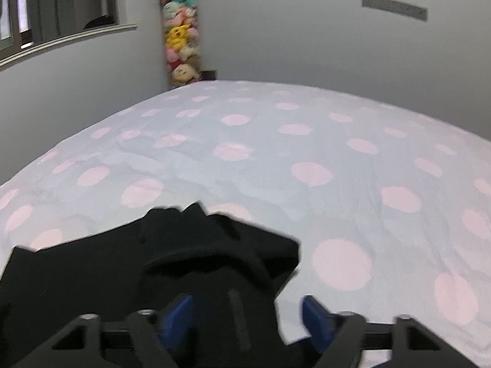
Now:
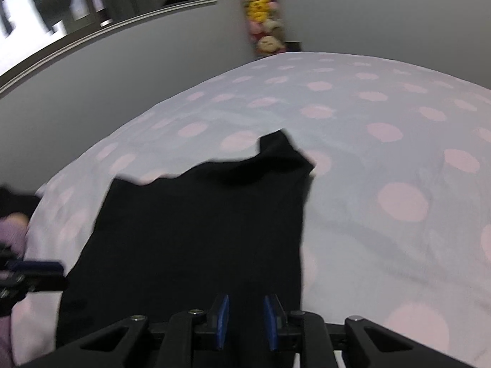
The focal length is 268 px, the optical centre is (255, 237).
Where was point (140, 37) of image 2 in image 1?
[57, 63]
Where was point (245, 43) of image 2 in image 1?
[161, 71]
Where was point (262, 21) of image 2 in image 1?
[180, 48]
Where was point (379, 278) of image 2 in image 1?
out of view
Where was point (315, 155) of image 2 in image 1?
[231, 209]
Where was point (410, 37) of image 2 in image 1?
[331, 63]
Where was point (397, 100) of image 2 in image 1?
[321, 132]
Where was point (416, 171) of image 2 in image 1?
[353, 220]
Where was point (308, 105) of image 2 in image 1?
[222, 143]
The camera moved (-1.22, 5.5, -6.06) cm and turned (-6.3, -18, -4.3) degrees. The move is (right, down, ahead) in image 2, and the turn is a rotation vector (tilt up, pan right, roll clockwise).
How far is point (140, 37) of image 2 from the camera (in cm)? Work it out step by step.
Match in image 1: (57, 63)
Lens distortion: too large to triangulate
Depth ≈ 112.8 cm
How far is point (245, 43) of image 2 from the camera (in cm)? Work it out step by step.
Match in image 1: (161, 71)
Lens distortion: too large to triangulate
Depth ≈ 160.9 cm
